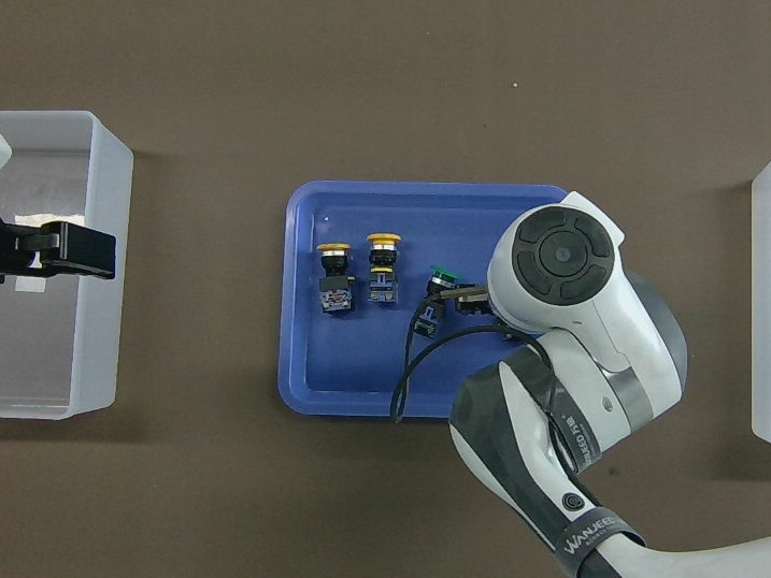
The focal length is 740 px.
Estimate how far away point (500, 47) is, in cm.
88.7
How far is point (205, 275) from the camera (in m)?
0.855
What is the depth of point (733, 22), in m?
0.887
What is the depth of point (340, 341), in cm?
84.8
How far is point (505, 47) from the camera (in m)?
0.887
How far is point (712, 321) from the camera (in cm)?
84.9
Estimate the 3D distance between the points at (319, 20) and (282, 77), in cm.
8.3
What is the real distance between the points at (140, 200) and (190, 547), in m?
0.401
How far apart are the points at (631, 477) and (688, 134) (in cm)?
40.7
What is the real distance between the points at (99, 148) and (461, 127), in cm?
39.7
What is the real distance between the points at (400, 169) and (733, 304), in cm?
42.0
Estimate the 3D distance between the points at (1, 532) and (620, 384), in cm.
72.5
